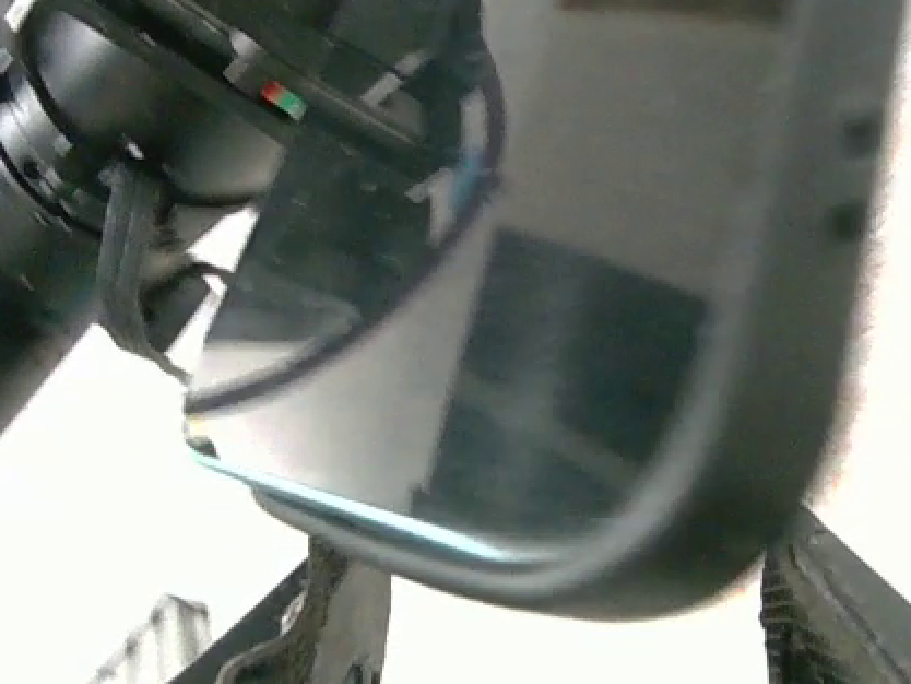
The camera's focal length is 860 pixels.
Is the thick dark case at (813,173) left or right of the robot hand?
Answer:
right
